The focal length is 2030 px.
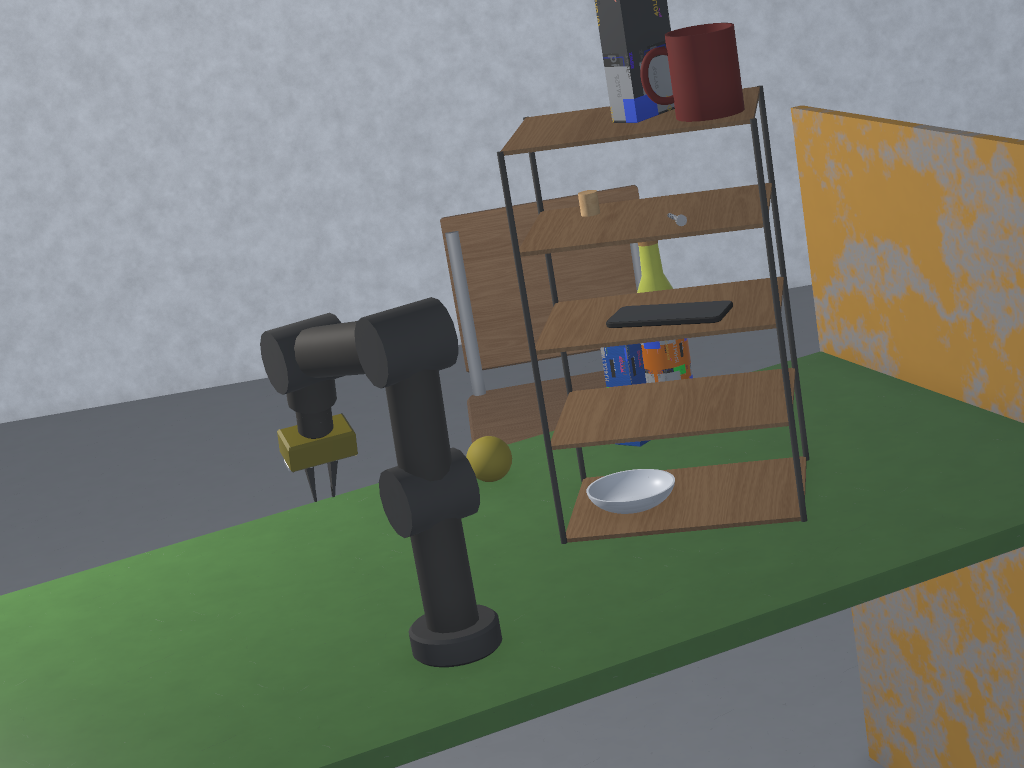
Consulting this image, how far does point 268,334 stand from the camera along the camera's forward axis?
252.3cm

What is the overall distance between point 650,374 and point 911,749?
0.858 m

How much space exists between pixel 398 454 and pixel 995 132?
14.667 feet

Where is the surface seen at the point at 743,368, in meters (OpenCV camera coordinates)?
(0.657, -0.044, 5.762)

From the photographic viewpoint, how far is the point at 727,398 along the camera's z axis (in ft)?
8.885

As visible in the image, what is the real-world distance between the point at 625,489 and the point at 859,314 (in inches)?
23.54

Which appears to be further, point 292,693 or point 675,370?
point 675,370

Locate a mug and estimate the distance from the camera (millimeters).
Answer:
(700,72), 2485 millimeters

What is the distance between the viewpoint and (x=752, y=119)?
2462mm

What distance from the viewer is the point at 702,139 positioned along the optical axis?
633.5 cm

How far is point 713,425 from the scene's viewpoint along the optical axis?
2.613m

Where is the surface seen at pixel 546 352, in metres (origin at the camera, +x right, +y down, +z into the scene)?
(0.044, -0.040, 2.599)

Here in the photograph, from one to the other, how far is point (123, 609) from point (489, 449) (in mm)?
568

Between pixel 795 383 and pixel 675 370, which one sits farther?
pixel 675 370

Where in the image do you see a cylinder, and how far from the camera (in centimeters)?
(589,203), 269.0 centimeters

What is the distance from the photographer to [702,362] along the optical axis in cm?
588.0

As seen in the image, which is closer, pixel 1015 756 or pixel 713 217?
pixel 713 217

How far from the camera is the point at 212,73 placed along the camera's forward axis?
6.190 metres

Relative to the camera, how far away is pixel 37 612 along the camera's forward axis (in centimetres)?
274.5
